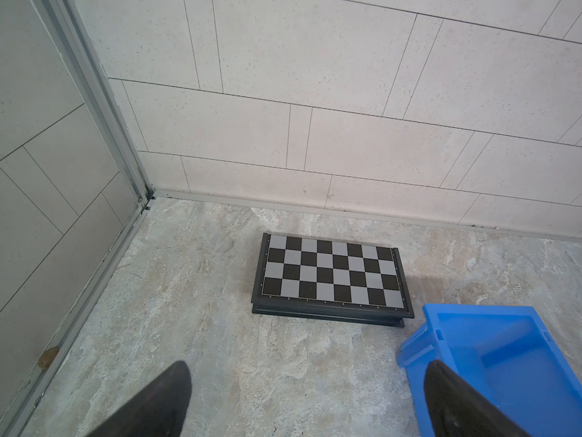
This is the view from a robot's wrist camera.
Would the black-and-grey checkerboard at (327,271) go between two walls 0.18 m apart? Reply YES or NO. YES
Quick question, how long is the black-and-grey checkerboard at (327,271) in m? 0.217 m end to end.
